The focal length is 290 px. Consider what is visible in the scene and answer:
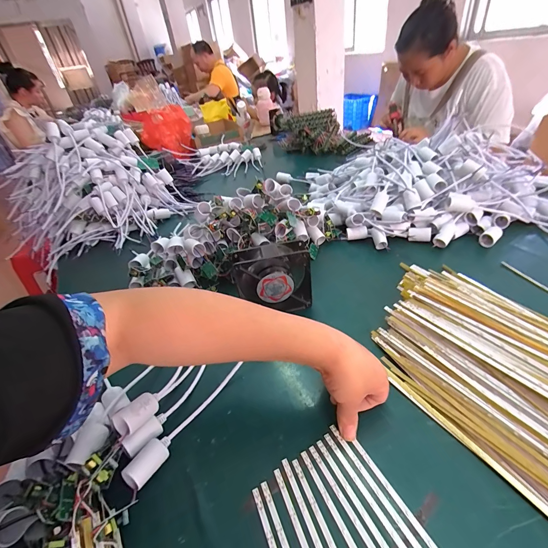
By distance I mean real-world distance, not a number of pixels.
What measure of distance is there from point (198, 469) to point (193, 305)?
19.0 cm

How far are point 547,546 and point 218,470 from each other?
12.05 inches

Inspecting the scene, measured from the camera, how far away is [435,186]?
2.085 feet

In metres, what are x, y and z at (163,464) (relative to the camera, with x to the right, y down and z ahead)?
(-0.127, 0.219, 0.337)

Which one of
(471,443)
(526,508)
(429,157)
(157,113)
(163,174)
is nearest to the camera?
(526,508)

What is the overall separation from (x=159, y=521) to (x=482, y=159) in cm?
88.6

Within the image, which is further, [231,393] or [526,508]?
[231,393]

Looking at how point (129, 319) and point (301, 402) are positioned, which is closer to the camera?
point (129, 319)

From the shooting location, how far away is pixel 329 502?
0.964 ft

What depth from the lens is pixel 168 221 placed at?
34.53 inches

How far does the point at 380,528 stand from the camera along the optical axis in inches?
10.80

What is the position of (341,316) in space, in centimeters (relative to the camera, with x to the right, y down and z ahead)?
(11.3, 7.1, 49.3)

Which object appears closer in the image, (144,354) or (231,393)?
(144,354)

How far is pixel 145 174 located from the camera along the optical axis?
34.98 inches

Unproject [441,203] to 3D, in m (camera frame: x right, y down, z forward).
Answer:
(0.374, -0.157, 0.656)

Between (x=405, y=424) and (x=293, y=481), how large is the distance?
0.143 meters

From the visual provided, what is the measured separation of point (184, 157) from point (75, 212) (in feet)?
1.848

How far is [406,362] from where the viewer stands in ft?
1.305

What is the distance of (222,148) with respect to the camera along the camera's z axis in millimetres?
1234

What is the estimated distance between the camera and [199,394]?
1.309 feet

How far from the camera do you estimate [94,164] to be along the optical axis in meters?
0.821

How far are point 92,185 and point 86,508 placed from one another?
0.782 m

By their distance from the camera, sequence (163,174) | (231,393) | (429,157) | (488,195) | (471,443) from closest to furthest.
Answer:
(471,443) → (231,393) → (488,195) → (429,157) → (163,174)
